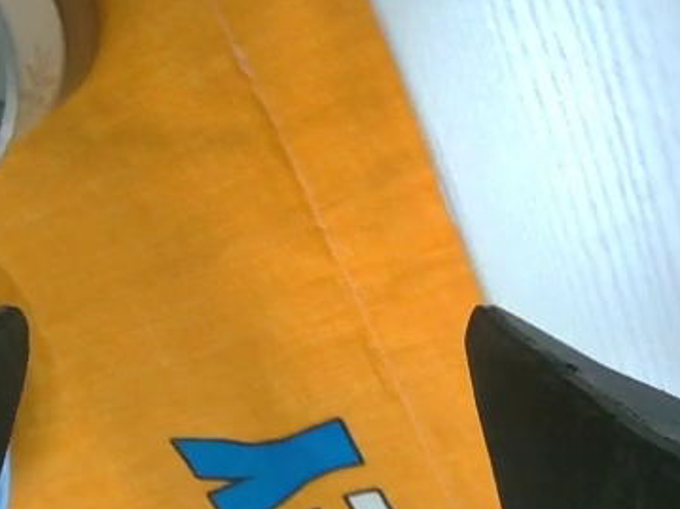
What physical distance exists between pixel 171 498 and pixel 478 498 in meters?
0.134

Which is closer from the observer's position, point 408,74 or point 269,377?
point 408,74

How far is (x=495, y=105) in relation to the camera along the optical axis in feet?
0.825

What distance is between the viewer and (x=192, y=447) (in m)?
0.318

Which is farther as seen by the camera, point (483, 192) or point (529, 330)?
point (483, 192)

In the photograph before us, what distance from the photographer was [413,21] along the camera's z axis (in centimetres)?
24.0

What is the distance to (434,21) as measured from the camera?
240 mm

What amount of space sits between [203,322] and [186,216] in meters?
0.045

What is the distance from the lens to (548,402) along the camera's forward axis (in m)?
0.115

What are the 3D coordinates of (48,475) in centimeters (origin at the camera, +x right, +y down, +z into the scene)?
(-13.2, 10.1, 32.9)

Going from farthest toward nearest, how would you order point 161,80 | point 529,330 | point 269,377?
1. point 269,377
2. point 161,80
3. point 529,330

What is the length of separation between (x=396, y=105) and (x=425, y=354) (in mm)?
100

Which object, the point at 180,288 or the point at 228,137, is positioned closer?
the point at 228,137

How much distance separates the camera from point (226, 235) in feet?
0.892

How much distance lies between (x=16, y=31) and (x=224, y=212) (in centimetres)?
11.2

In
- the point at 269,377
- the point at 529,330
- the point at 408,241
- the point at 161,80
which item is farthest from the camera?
the point at 269,377

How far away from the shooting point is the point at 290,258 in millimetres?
276

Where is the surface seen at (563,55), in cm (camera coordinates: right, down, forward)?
(7.2, -6.4, 24.4)

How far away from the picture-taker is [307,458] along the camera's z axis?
1.045ft

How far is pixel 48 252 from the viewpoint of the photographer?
0.277 m

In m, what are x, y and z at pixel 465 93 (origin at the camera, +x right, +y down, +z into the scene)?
(0.041, -0.054, 0.250)

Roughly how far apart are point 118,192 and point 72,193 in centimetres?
1.8

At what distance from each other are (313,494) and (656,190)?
18.5 cm
